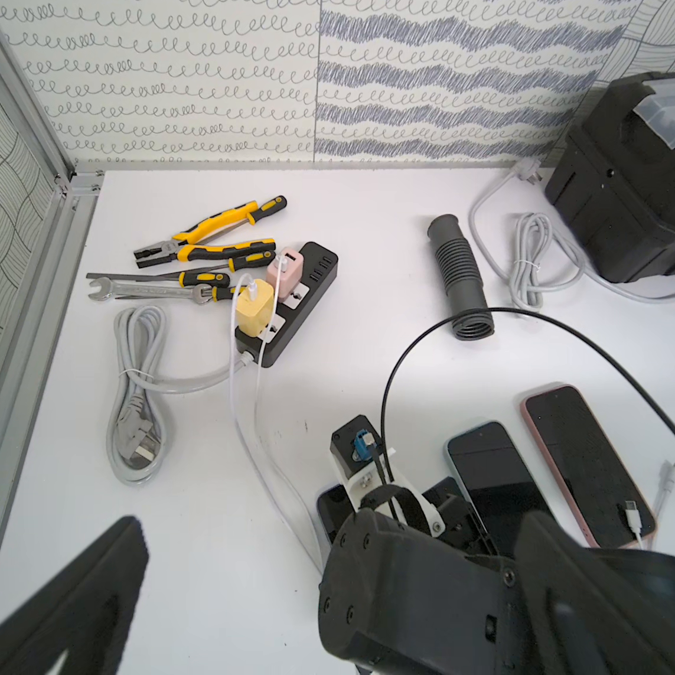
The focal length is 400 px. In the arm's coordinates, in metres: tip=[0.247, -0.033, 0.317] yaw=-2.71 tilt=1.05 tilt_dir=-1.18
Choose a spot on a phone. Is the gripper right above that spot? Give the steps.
Phone: pixel (582, 459)
Spot straight below the gripper: (312, 577)
Gap right in the image: about 0.278 m
Gap up in the image: about 0.095 m
Image right, in the arm's axes = (cos(yaw), sin(yaw)) = (cos(-2.71), sin(-2.71)) = (-0.908, -0.418)
Image up, in the arm's axes = (-sin(yaw), cos(yaw)) = (0.418, -0.908)
Move = gap right * image right + gap up * image up = 0.278 * (-0.908, -0.418) + 0.095 * (0.418, -0.908) = (-0.213, -0.202) m
Target = tip + move = (0.247, -0.033) + (-0.213, -0.202) = (0.034, -0.235) m
Distance to move = sqrt((-0.213)^2 + (-0.202)^2) = 0.294 m
Lined up (within 0.02 m)? 0.294 >= 0.02, so no
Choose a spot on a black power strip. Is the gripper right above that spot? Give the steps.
Black power strip: pixel (318, 270)
Spot straight below the gripper: (312, 577)
Gap right in the image: about 0.000 m
Gap up in the image: about 0.299 m
Image right, in the arm's axes = (cos(yaw), sin(yaw)) = (cos(-2.71), sin(-2.71)) = (-0.908, -0.418)
Image up, in the arm's axes = (-sin(yaw), cos(yaw)) = (0.418, -0.908)
Move = gap right * image right + gap up * image up = 0.000 * (-0.908, -0.418) + 0.299 * (0.418, -0.908) = (0.125, -0.271) m
Target = tip + move = (0.247, -0.033) + (0.125, -0.271) = (0.372, -0.304) m
Distance to move = sqrt(0.125^2 + (-0.271)^2) = 0.298 m
Lined up (within 0.02 m)? 0.298 >= 0.02, so no
